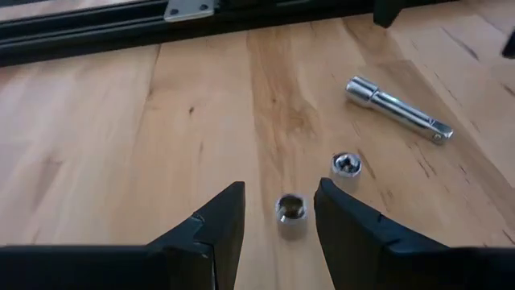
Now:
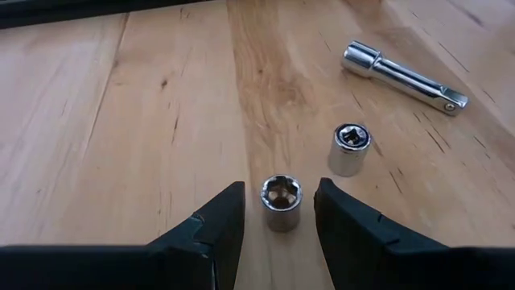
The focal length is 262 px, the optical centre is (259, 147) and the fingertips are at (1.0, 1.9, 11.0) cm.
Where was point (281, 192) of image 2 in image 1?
[291, 207]
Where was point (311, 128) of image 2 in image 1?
[314, 152]
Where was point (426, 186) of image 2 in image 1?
[412, 207]
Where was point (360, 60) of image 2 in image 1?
[360, 93]
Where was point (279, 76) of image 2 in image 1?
[290, 105]
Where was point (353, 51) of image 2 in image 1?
[354, 86]
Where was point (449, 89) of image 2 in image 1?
[437, 121]
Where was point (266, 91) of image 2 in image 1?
[278, 118]
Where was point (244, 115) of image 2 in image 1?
[258, 139]
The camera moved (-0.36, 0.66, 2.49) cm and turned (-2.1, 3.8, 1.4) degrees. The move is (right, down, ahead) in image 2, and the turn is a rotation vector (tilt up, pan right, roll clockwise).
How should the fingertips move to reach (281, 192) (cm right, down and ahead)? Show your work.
Same point in image 1: (291, 207)
Lens distortion: small, but the parallax is too slight for a reliable depth
Depth by eye ≈ 10.1 cm
Right of the camera = (x - centre x) × depth / focal length = (281 - 259) × 10.1 / 262 = 0.8 cm
Down from the camera = (y - centre y) × depth / focal length = (192 - 147) × 10.1 / 262 = 1.7 cm
Offset = (right, down, depth) - fingertips = (0.8, 1.7, 10.1) - (1.0, 1.9, 11.0) = (-0.2, -0.2, -0.9) cm
If I closed now, would that point be between the fingertips? yes
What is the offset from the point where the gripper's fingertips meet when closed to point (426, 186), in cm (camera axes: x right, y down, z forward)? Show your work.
Same point in image 1: (412, 207)
Lens distortion: small
With the camera's turn undone = (412, 207) rotated by (2.1, -3.8, -1.4) degrees = (390, 192)
Shift in x = 390 - 426 = -36 px
Pixels from centre = 390 - 259 = 131 px
Depth = (focal length × move right - pixels from centre × move ahead) / shift = (262 × (-0.36) - 131 × 2.49) / (-36) = (-94.32 - 326.19) / (-36) = -420.51 / (-36) = 11.7 cm
Right of the camera ≈ 7.6 cm
Down from the camera ≈ 1.8 cm
Offset = (right, down, depth) - fingertips = (7.6, 1.8, 11.7) - (1.0, 1.9, 11.0) = (6.6, -0.1, 0.7) cm
If I closed now, would that point be between the fingertips? no
